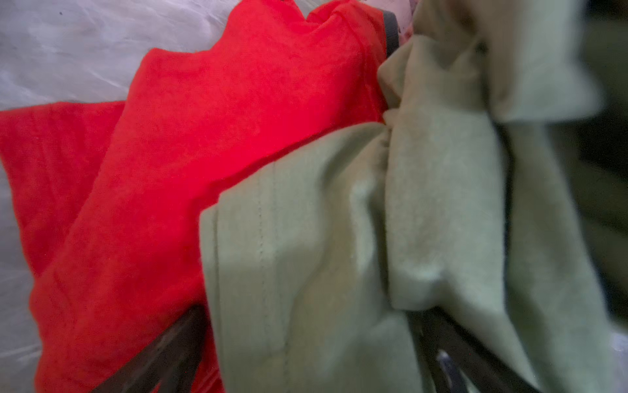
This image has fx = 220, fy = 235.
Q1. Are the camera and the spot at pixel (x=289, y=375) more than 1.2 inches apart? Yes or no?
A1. Yes

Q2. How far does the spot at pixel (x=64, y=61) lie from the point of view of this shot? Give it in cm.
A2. ~12.9 centimeters

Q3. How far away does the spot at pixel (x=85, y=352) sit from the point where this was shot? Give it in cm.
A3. ~7.8 centimeters

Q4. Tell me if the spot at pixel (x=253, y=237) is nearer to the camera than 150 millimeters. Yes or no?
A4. Yes

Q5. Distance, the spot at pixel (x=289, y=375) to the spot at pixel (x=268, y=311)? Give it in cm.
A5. ~1.9 centimeters

